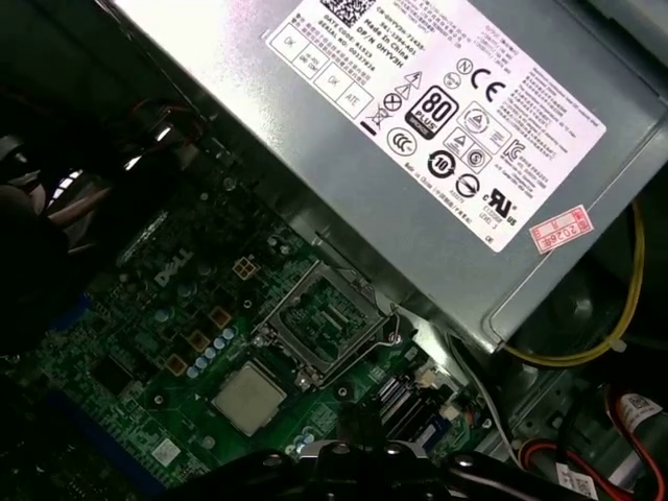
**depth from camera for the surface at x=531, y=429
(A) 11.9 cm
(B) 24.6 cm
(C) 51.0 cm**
(B) 24.6 cm

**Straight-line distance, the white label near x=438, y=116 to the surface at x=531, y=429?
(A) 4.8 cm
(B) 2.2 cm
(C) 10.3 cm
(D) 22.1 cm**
(D) 22.1 cm

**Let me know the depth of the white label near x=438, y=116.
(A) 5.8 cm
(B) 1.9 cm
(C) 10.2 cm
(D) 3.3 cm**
(C) 10.2 cm

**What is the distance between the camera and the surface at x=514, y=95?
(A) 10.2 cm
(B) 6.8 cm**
(A) 10.2 cm

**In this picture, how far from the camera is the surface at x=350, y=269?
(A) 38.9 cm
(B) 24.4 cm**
(B) 24.4 cm

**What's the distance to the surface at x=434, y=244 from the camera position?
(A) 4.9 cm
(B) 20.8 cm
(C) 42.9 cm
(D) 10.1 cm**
(D) 10.1 cm

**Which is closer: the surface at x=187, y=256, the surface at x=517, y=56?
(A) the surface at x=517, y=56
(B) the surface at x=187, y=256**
(A) the surface at x=517, y=56

